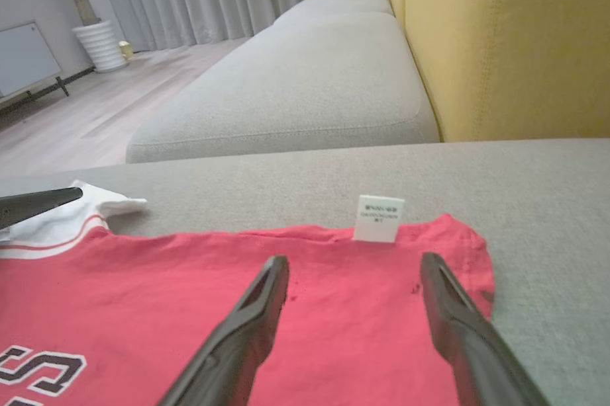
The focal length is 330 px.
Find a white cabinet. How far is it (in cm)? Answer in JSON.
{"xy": [10, 57], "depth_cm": 187.4}
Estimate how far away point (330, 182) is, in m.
0.299
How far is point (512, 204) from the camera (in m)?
0.248
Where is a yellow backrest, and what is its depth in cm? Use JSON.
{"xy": [555, 53], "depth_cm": 37.6}
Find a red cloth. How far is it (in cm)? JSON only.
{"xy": [350, 330], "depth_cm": 17.6}
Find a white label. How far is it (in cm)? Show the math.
Pixel: (378, 217)
Opposite edges: (355, 216), (400, 222)
Size in pixels = sqrt((400 - 355)^2 + (222 - 216)^2) = 45 px
Real size: about 2.7 cm
Distance from the camera = focal length * real size / size in pixels = 330 * 2.7 / 45 = 19.8 cm
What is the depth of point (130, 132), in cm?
157.0
